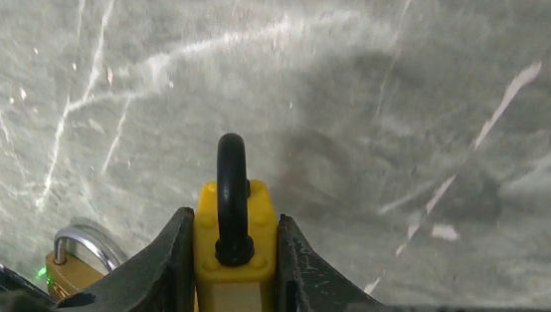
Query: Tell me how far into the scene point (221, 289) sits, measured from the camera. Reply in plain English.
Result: The camera is 11.6 cm from point (221, 289).
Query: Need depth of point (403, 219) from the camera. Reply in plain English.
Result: Roughly 15.4 cm from the viewpoint.
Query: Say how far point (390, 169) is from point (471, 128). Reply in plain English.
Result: Estimated: 2.9 cm.
